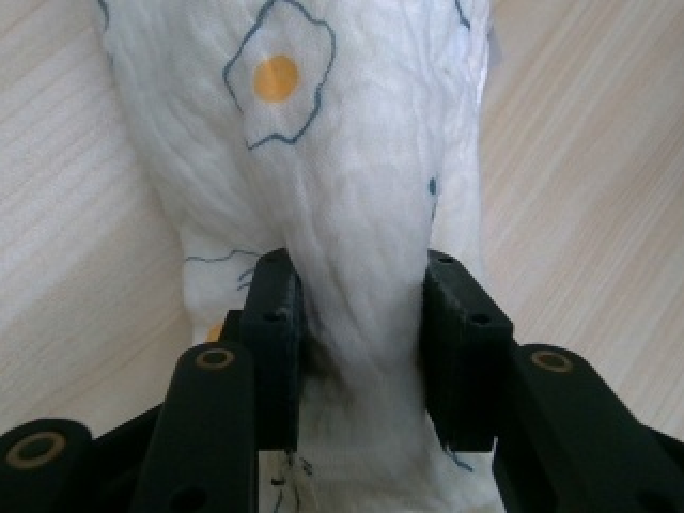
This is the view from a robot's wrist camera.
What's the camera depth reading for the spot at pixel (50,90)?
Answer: 13.4 cm
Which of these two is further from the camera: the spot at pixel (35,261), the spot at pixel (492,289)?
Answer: the spot at pixel (492,289)
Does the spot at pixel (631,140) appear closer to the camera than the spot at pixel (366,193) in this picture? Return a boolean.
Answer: false
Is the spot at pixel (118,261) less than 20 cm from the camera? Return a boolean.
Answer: true
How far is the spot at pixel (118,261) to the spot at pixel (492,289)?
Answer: 13.3 cm
